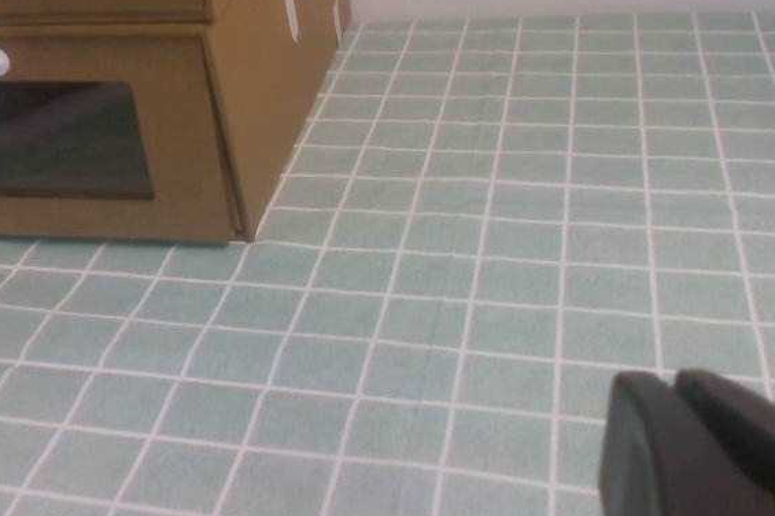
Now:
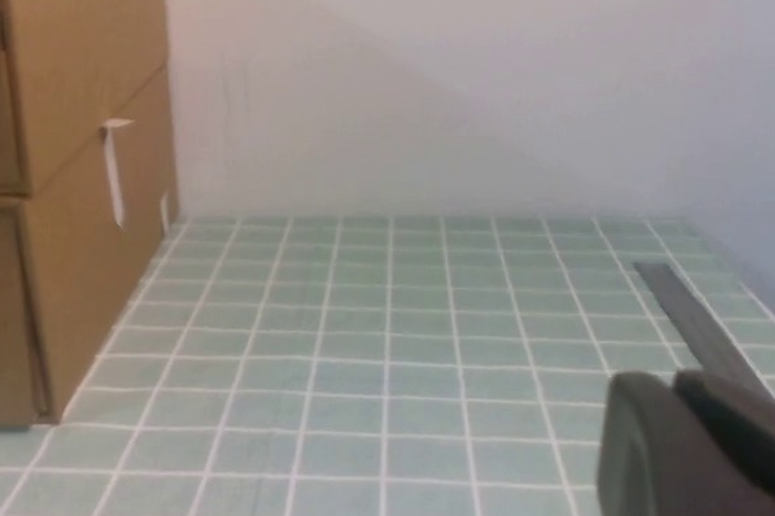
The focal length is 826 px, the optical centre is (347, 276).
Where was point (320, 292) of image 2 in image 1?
[498, 107]
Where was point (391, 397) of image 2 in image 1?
[571, 222]
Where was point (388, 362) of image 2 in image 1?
[569, 185]
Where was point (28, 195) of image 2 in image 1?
[210, 21]
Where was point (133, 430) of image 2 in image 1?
[319, 249]
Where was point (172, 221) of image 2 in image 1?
[344, 28]
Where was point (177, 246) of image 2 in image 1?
[351, 56]
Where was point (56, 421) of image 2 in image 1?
[251, 239]
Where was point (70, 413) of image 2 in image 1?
[262, 232]
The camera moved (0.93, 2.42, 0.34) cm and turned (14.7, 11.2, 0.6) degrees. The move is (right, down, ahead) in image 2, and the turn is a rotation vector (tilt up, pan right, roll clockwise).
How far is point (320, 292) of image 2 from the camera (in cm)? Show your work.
Match in image 1: (498, 107)
Lens distortion: small
Without the rotation = (498, 107) rotated by (-14.7, -11.2, -0.6) degrees = (332, 322)
Parallax in y = 322 − 292 = 30 px
Pixels from centre = 322 − 276 = 46 px
Depth = (focal length × move down − pixels from centre × move ahead) / parallax = (826 × 2.42 − 46 × 0.34) / 30 = (1998.92 − 15.64) / 30 = 1983.28 / 30 = 66.1 cm
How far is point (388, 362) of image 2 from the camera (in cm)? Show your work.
Match in image 1: (569, 185)
Lens distortion: small
Without the rotation = (569, 185) rotated by (-14.7, -11.2, -0.6) degrees = (402, 397)
Parallax in y = 397 − 362 = 35 px
Pixels from centre = 397 − 276 = 121 px
Depth = (focal length × move down − pixels from centre × move ahead) / parallax = (826 × 2.42 − 121 × 0.34) / 35 = (1998.92 − 41.14) / 35 = 1957.78 / 35 = 55.9 cm
